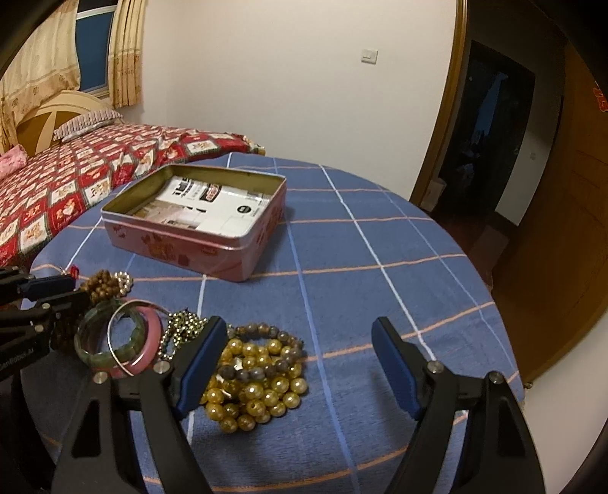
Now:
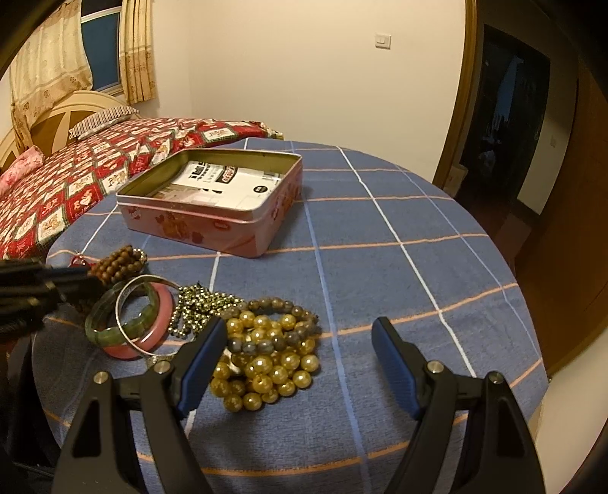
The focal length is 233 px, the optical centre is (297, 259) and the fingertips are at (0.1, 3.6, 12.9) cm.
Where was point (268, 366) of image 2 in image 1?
[260, 391]
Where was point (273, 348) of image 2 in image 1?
[264, 375]
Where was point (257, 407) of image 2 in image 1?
[251, 428]
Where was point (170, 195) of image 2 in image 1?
[154, 212]
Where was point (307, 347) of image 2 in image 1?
[295, 371]
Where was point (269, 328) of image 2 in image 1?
[258, 354]
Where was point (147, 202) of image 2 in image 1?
[132, 221]
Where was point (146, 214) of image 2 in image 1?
[131, 233]
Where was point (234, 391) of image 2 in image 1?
[228, 414]
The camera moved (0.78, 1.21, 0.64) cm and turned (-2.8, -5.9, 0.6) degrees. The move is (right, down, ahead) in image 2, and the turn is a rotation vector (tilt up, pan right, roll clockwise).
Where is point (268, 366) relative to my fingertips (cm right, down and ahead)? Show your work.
Match in image 1: (260, 391)
Lens distortion: too large to triangulate
Estimated depth: about 11.5 cm
Right of the camera: about -1.6 cm
Down from the camera: about 5.7 cm
Offset = (right, down, depth) - fingertips = (-1.6, 5.7, 11.5) - (0.1, 3.6, 12.9) = (-1.7, 2.1, -1.4) cm
Between the fingers? maybe
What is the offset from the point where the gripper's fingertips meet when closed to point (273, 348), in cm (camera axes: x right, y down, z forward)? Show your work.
Match in image 1: (264, 375)
Lens distortion: too large to triangulate
Estimated depth: about 11.9 cm
Right of the camera: about -1.3 cm
Down from the camera: about 4.8 cm
Offset = (right, down, depth) - fingertips = (-1.3, 4.8, 11.9) - (0.1, 3.6, 12.9) = (-1.4, 1.2, -1.0) cm
Between the fingers? yes
